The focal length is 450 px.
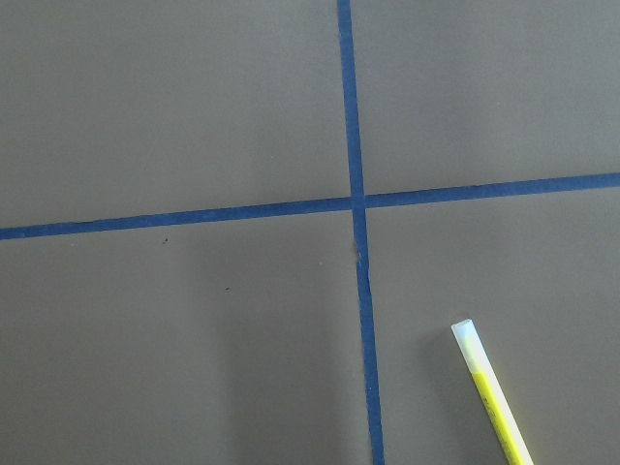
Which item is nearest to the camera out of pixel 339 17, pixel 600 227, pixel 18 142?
pixel 600 227

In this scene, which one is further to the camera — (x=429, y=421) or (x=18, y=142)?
(x=18, y=142)

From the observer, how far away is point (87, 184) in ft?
1.24

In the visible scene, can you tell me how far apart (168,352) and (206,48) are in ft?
0.82

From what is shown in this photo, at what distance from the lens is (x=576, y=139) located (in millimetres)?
326

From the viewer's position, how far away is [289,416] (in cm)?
35.2

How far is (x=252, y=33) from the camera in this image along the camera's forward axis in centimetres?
36.0

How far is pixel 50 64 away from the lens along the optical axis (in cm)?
38.3

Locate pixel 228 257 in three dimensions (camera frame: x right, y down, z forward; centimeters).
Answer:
(-6.7, 2.1, 36.0)

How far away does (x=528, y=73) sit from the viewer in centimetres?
33.1

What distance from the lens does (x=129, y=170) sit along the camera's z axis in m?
0.37

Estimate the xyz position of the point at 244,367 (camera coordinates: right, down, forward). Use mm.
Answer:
(-53, 109, 358)

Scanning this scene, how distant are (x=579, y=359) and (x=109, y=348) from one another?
14.40 inches

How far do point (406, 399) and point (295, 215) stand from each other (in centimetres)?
16.4

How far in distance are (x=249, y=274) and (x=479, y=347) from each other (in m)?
0.18

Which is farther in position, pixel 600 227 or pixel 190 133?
pixel 190 133

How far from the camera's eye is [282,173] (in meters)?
0.35

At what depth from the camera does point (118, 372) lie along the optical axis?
0.37m

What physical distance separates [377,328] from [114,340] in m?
0.22

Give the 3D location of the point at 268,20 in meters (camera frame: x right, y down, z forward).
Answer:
(-0.034, -0.168, 0.358)

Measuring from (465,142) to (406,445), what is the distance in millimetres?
233

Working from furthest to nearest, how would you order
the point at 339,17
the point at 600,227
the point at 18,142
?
the point at 18,142 → the point at 339,17 → the point at 600,227

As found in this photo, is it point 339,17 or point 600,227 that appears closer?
point 600,227
